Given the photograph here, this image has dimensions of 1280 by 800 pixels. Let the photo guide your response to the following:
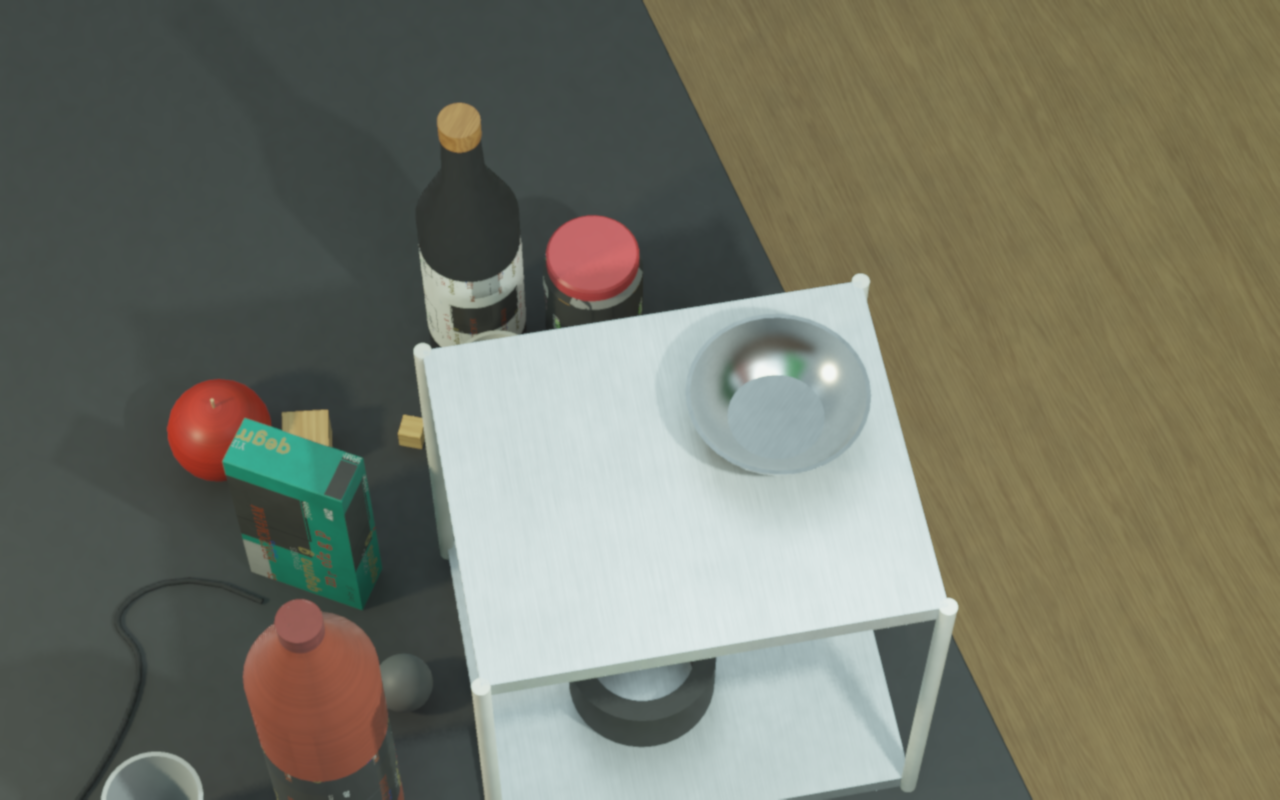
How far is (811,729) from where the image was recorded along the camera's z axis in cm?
202.1

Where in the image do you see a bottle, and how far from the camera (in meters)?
(321, 708), 1.774 meters

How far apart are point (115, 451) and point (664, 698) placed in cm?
48.7

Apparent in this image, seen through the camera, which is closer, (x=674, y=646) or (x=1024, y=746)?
(x=674, y=646)

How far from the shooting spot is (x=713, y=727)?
6.633ft

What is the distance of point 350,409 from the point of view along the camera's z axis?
217.1cm

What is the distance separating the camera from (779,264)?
297.9cm

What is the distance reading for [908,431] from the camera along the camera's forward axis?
9.442 feet

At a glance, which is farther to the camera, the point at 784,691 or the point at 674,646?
the point at 784,691

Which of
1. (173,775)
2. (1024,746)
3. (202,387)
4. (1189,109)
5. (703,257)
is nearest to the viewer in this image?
(173,775)

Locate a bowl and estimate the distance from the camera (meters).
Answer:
[778,394], 1.830 meters

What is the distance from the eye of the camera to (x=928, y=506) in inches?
111.60

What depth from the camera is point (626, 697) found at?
203.3cm

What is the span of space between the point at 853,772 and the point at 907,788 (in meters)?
0.041

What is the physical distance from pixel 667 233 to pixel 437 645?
405mm

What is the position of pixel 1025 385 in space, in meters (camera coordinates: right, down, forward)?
(0.402, -0.015, 2.906)

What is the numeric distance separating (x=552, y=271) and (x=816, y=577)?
0.439 metres

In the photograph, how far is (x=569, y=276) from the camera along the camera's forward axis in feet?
6.914

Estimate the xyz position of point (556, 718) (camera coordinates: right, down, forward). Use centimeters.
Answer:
(-6.1, 23.1, 202.5)
